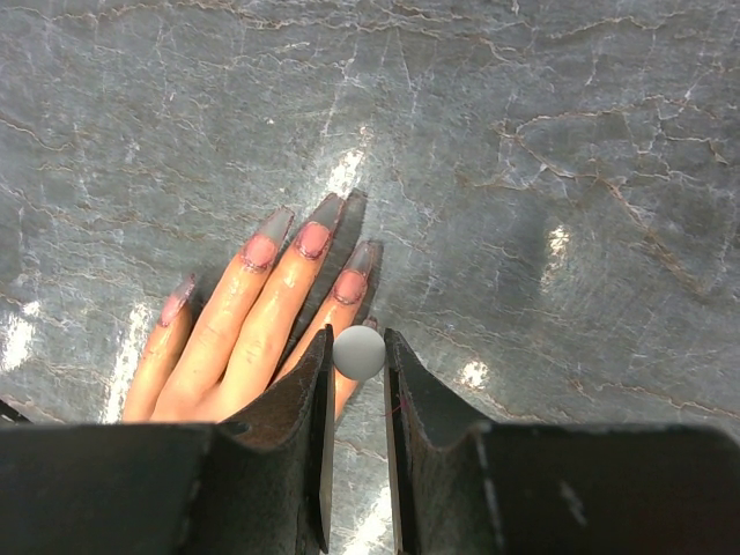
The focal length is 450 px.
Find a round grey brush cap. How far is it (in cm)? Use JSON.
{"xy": [359, 346], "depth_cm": 13.9}
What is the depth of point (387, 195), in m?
0.165
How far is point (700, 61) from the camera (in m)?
0.129
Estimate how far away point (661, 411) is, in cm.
15.6
